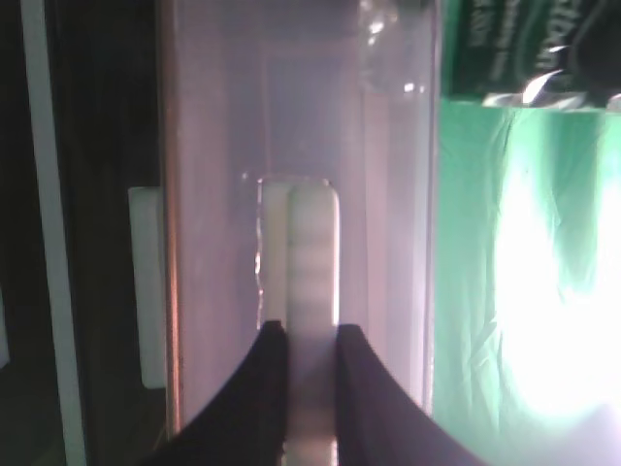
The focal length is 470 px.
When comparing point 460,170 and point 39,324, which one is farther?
point 460,170

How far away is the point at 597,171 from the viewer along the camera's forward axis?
19.27 inches

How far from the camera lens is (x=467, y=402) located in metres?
0.518

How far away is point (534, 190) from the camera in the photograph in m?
0.487

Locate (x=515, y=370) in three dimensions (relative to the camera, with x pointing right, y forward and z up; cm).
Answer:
(21.7, 51.4, -16.6)

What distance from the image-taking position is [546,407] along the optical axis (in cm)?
52.6

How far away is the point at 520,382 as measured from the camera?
51.7 cm

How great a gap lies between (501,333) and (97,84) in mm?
445

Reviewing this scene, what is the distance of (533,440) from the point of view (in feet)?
1.742

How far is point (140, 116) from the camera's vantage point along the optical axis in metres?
0.258

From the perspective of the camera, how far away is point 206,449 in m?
0.066

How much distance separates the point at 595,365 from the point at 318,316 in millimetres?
536

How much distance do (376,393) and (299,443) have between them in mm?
33

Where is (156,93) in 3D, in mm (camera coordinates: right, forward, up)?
(-84, 259, 66)

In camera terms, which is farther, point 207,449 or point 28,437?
point 28,437

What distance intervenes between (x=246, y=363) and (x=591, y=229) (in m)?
0.505

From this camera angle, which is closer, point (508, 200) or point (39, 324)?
point (39, 324)
